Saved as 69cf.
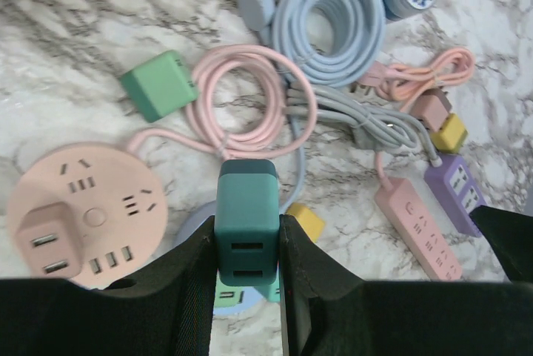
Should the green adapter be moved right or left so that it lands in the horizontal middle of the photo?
right
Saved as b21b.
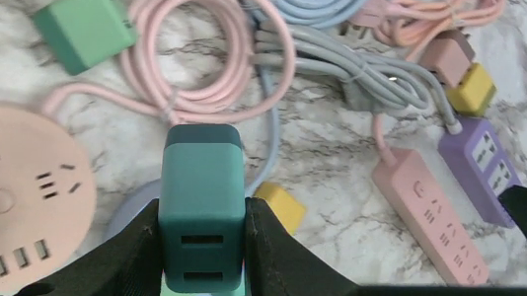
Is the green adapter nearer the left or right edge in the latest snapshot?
left
